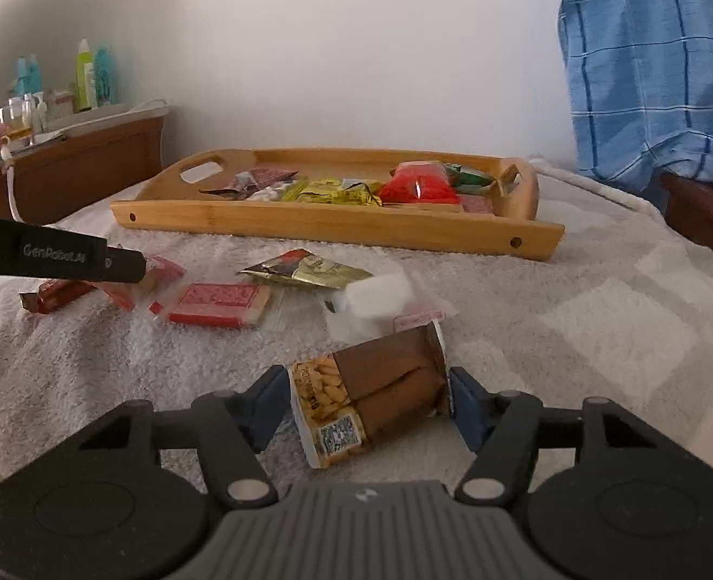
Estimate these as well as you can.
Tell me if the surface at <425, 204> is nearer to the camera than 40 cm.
Yes
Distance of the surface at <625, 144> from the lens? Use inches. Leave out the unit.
20.8
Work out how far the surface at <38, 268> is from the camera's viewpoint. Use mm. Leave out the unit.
113
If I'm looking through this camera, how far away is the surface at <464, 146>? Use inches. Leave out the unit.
27.2
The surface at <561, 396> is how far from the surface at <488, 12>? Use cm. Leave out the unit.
67.9
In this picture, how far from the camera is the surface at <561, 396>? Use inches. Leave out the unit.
6.1
